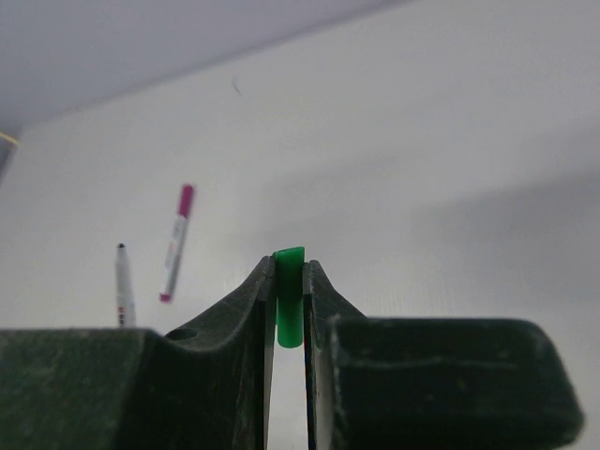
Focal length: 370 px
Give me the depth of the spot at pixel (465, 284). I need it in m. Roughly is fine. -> It's about 0.29 m away.
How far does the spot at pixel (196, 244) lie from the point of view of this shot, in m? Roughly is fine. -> Close to 0.42 m.
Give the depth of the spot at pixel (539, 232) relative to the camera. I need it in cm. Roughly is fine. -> That's 29 cm.
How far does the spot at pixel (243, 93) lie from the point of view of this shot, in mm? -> Somewhere near 491 mm.
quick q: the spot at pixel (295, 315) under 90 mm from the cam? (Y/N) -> N
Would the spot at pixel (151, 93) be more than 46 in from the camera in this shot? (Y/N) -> N
